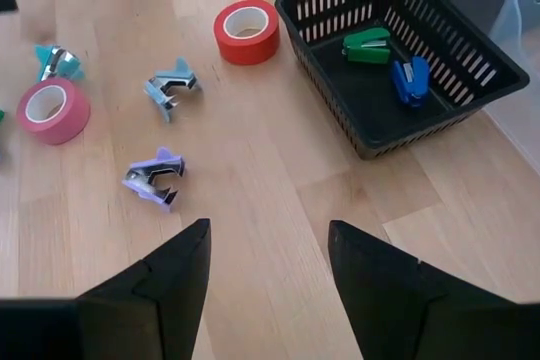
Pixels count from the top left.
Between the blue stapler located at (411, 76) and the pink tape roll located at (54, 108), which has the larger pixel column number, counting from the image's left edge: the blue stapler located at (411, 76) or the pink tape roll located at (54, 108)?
The blue stapler
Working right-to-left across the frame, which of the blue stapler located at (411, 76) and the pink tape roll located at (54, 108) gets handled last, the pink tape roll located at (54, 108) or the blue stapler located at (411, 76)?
The pink tape roll
